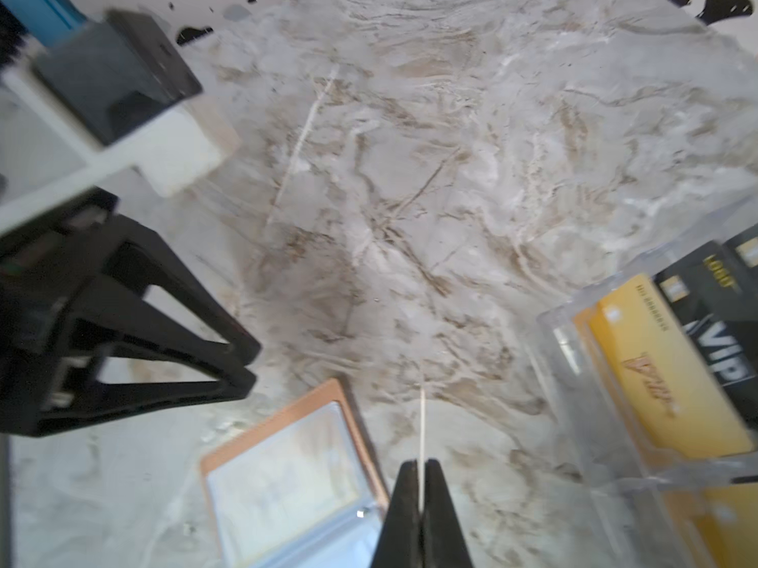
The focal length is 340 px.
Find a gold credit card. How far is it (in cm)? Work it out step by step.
Location: (691, 421)
Endpoints: (629, 404), (700, 358)
Apparent size = sqrt((700 - 629)^2 + (404 - 358)^2) = 85 px
Real size ≈ 4.2 cm
Distance from the camera = focal length * real size / apparent size = 340 * 4.2 / 85 = 16.8 cm
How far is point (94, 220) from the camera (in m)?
0.151
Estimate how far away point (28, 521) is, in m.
0.231
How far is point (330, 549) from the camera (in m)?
0.201
